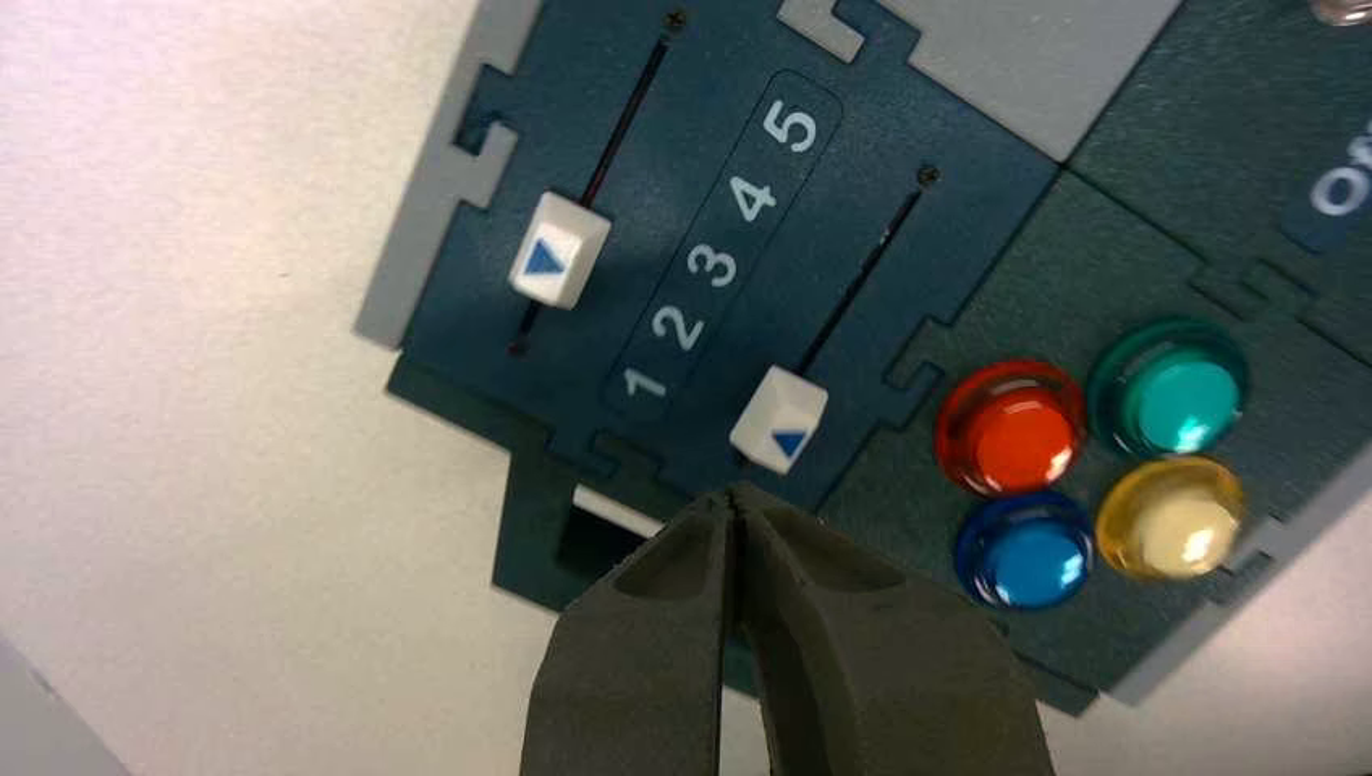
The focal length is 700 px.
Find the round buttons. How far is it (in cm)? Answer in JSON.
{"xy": [1012, 430], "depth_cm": 14.9}
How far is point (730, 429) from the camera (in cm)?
15.7
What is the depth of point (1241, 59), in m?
0.128
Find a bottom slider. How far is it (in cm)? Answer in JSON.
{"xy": [779, 416], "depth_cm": 14.1}
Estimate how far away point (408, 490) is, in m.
0.267
